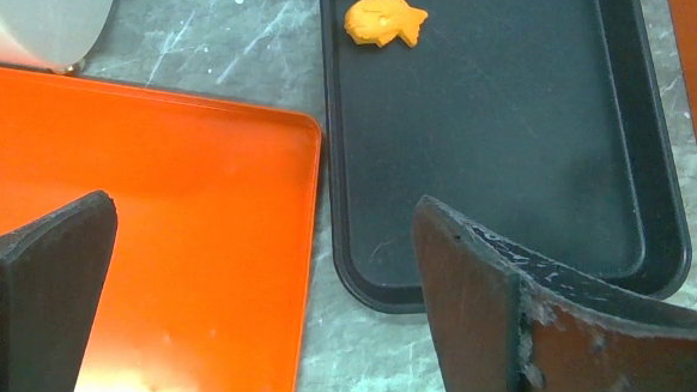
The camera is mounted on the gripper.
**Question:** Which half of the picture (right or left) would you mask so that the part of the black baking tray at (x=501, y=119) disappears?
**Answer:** right

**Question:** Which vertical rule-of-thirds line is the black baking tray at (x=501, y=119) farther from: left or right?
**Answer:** left

